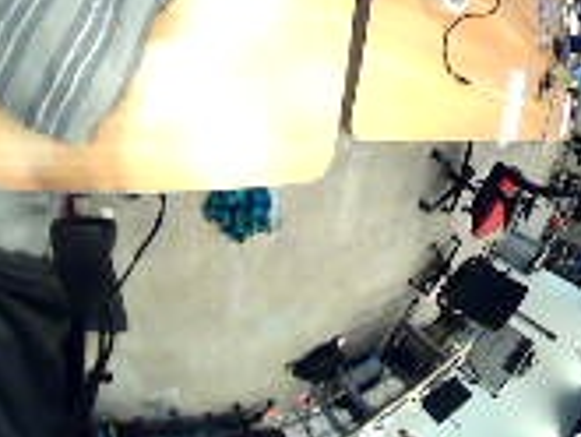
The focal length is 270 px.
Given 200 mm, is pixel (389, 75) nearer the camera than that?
no
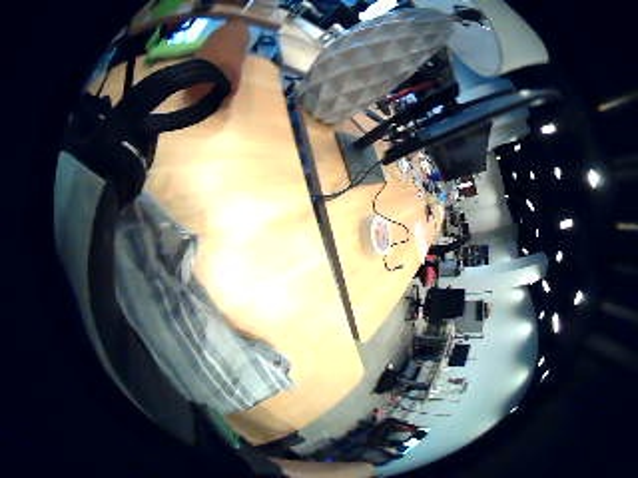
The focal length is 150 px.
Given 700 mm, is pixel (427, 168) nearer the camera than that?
no
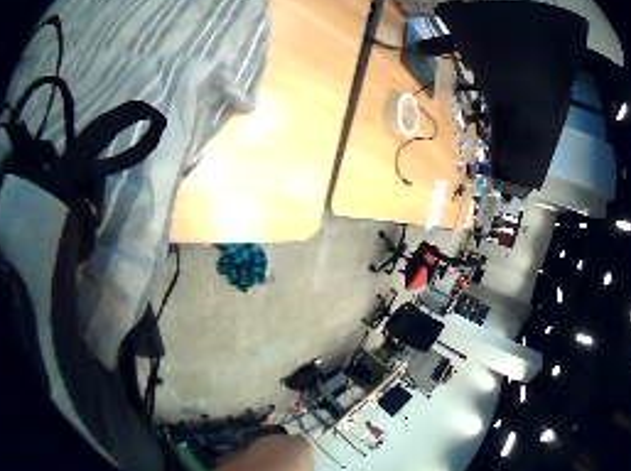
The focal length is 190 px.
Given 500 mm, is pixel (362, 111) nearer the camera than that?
yes
